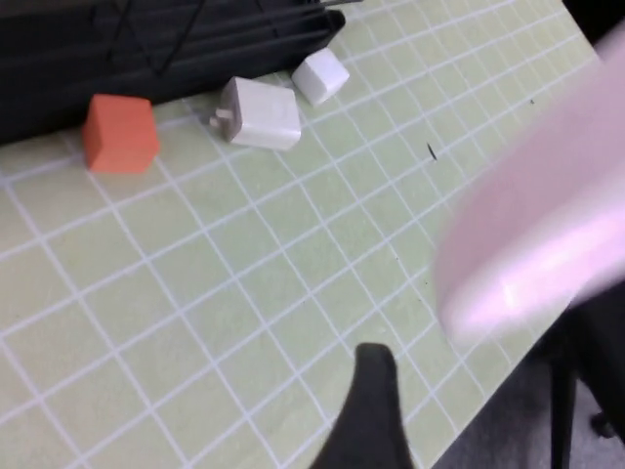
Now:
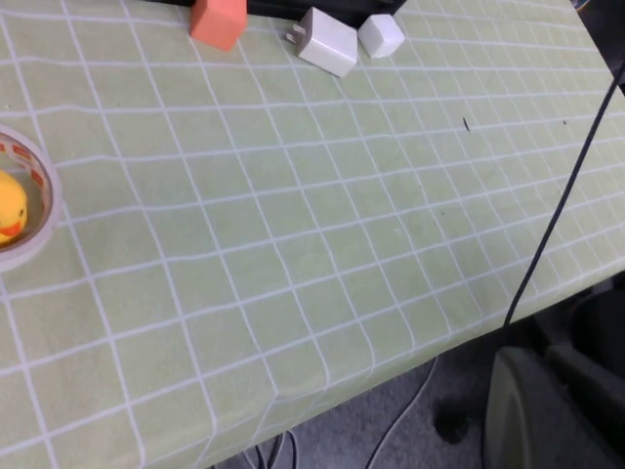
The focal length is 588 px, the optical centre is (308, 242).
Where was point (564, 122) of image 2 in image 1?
[532, 101]
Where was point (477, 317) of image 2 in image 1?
[482, 400]
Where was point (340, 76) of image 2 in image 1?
[284, 150]
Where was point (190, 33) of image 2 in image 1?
[88, 167]
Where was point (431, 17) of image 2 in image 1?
[370, 17]
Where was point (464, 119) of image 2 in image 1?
[428, 145]
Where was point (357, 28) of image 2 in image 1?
[291, 74]
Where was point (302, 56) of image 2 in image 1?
[234, 141]
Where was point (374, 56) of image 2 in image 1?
[317, 103]
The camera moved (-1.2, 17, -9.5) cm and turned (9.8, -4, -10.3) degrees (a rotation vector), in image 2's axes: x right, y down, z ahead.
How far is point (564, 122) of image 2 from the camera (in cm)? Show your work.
In image 1: (532, 101)
Lens distortion: small
Without the rotation = (532, 101) rotated by (-9.8, 4, 10.3) degrees = (588, 247)
Parallax in y = 247 - 122 = 125 px
Pixels from centre = 247 - 242 = 5 px
Depth = (focal length × move down - pixels from centre × move ahead) / parallax = (588 × 17 - 5 × (-9.5)) / 125 = (9996 - (-47.5)) / 125 = 10043.5 / 125 = 80.3 cm
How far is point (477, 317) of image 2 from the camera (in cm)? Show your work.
In image 1: (482, 400)
Lens distortion: small
Without the rotation = (482, 400) rotated by (-9.8, 4, 10.3) degrees = (498, 555)
Parallax in y = 555 - 317 = 238 px
Pixels from centre = 555 - 242 = 313 px
Depth = (focal length × move down - pixels from centre × move ahead) / parallax = (588 × 17 - 313 × (-9.5)) / 238 = (9996 - (-2973.5)) / 238 = 12969.5 / 238 = 54.5 cm
